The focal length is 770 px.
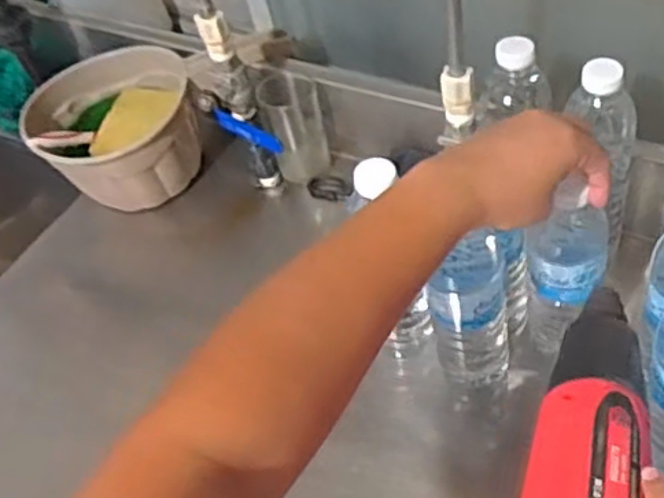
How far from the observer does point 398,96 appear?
0.837 metres

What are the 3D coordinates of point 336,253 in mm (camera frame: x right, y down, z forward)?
(3, 3, 372)

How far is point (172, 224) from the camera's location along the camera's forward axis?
0.875 m

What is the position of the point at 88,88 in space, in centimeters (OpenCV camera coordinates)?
(-26.3, -17.3, 92.5)

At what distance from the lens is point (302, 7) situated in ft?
2.928

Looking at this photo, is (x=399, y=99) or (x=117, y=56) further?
(x=117, y=56)

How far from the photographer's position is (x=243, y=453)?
31.0 centimetres

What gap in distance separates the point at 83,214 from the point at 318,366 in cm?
62.0

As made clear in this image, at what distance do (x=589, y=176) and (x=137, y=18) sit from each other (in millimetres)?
710

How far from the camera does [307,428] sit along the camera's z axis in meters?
0.345

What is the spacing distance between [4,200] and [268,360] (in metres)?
1.246

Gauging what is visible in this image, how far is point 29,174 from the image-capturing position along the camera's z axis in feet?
4.815

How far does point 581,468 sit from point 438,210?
0.156 metres

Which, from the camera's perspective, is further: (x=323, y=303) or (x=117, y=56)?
(x=117, y=56)

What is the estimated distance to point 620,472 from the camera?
1.247ft

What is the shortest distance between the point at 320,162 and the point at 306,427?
1.750 feet

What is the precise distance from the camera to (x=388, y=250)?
38.5cm

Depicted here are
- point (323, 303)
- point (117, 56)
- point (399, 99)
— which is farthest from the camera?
point (117, 56)

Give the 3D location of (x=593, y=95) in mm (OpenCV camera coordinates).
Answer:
(204, -119, 595)

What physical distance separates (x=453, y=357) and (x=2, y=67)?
2.377 feet

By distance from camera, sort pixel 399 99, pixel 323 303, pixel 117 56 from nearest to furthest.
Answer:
pixel 323 303
pixel 399 99
pixel 117 56

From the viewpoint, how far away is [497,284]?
1.864 ft
